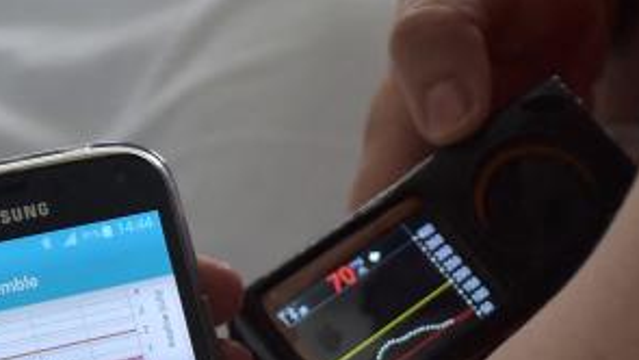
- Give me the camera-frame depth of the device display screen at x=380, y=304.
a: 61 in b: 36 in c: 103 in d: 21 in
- d: 21 in
